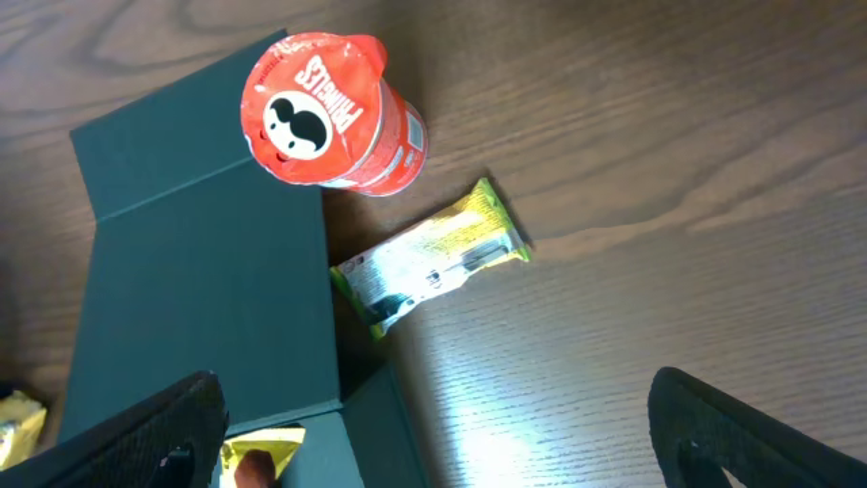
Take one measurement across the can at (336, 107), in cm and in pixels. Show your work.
Real size ≈ 6.7 cm
Opposite edges: (325, 187), (347, 36)
Size in the image = √((347 - 325)² + (187 - 36)²) = 153 px
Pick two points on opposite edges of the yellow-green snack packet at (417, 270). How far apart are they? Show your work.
Real size ≈ 11.5 cm
Opposite edges: (355, 308), (508, 217)
Size in the image = √((508 - 355)² + (308 - 217)²) = 178 px
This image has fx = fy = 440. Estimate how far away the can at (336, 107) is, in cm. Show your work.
Depth = focal length · real size / size in the image = 440 · 6.7 / 153 = 19.3 cm
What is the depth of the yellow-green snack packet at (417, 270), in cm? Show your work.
Depth = focal length · real size / size in the image = 440 · 11.5 / 178 = 28.4 cm
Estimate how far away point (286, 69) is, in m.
0.204
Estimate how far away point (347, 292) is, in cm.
29.3
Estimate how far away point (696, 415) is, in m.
0.076
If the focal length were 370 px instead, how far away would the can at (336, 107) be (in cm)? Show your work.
Depth = focal length · real size / size in the image = 370 · 6.7 / 153 = 16.2 cm
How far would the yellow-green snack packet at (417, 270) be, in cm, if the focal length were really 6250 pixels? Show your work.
Depth = focal length · real size / size in the image = 6250 · 11.5 / 178 = 403.8 cm
